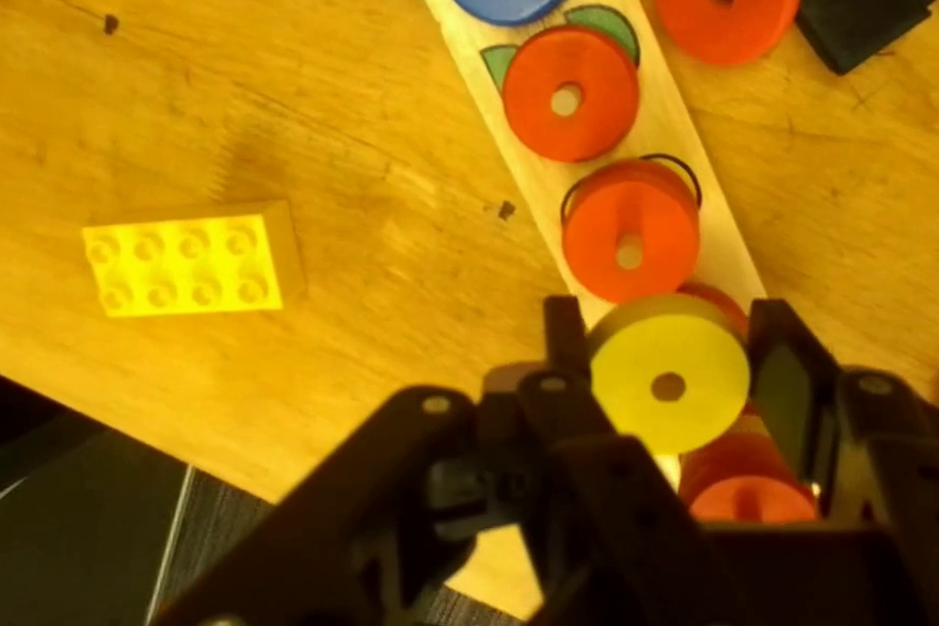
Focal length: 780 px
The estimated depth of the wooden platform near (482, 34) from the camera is twenty-two centimetres.
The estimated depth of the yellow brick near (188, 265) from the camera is twenty-five centimetres.
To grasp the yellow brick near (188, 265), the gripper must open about three centimetres.
